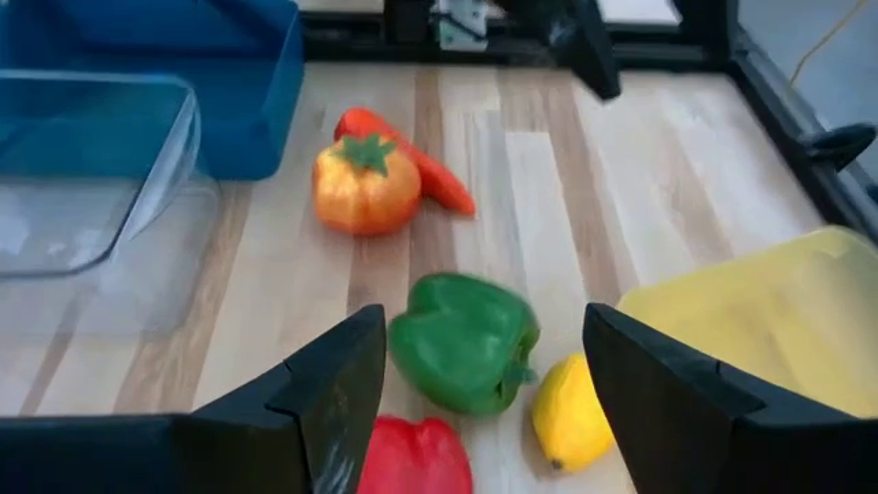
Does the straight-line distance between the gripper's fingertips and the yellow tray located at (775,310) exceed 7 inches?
Yes.
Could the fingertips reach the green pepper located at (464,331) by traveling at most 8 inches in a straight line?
Yes.
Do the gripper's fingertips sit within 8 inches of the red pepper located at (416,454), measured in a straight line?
Yes.
